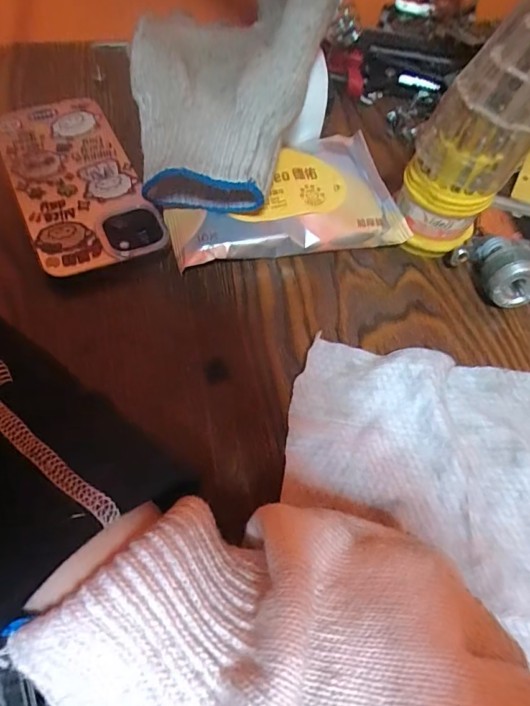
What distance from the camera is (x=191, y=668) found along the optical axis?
0.323 ft

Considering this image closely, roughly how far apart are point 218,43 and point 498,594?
300mm

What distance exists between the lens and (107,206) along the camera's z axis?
0.270 meters

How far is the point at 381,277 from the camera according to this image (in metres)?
0.271

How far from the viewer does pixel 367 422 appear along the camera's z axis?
0.227 m

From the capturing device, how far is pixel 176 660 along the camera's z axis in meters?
0.099

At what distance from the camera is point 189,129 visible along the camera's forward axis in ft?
0.770

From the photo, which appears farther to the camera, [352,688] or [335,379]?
[335,379]

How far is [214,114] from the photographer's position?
237 mm

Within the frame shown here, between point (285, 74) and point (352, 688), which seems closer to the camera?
point (352, 688)

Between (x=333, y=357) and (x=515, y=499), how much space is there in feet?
0.344

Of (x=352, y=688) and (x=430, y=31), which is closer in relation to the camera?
(x=352, y=688)

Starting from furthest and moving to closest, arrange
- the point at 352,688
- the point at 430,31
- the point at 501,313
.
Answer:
the point at 430,31 → the point at 501,313 → the point at 352,688

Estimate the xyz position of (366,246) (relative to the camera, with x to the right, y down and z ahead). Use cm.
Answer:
(5.8, -6.1, 27.8)

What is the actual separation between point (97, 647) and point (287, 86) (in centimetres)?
24.1

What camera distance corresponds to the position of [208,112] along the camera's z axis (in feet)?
0.777

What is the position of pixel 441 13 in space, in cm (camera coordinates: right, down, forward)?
(12.5, -24.3, 35.9)

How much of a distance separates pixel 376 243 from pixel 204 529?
0.669 ft

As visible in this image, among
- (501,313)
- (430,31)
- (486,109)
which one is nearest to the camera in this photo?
(486,109)

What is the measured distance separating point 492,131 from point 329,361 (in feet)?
0.420

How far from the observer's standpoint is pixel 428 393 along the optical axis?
228mm

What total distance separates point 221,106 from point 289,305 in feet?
0.346

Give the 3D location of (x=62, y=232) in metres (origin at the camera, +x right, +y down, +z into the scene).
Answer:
(-0.117, -0.069, 0.263)
